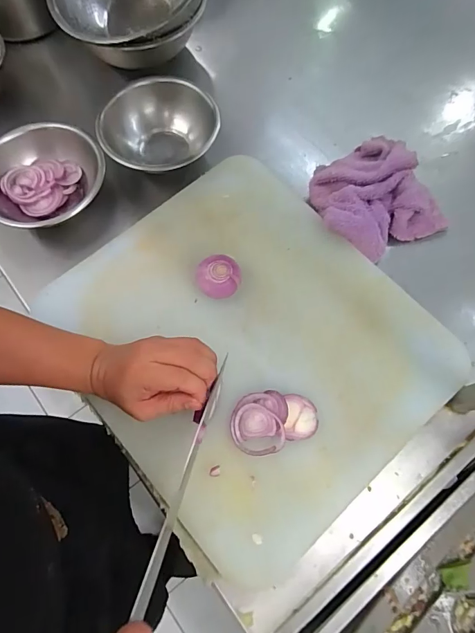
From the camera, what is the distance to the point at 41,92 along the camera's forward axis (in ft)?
2.116

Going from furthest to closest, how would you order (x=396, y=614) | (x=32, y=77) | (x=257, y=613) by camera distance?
(x=32, y=77) → (x=396, y=614) → (x=257, y=613)

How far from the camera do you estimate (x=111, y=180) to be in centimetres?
52.8

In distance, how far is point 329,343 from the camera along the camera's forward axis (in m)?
0.432

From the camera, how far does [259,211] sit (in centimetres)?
48.9

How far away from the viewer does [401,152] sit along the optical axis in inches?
19.84

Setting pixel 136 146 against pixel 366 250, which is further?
pixel 136 146

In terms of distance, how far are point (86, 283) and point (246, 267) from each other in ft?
0.613

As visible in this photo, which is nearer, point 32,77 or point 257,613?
point 257,613

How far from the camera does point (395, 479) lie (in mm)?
408

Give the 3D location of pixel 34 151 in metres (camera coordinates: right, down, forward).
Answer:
(-0.263, -0.214, 0.516)

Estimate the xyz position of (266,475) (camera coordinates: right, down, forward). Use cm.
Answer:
(2.8, 15.7, 38.0)

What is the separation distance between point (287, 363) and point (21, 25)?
667mm

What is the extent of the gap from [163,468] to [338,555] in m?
0.196

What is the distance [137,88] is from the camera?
1.775ft

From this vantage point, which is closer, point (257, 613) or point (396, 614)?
point (257, 613)

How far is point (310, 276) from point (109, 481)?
1.323ft

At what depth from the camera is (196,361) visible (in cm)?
34.4

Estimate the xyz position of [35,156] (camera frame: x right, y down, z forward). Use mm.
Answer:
(-263, -208, 519)

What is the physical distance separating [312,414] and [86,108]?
597 millimetres

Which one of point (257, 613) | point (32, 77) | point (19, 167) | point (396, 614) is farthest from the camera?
point (32, 77)

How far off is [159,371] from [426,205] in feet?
1.266

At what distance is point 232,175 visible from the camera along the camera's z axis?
19.95 inches
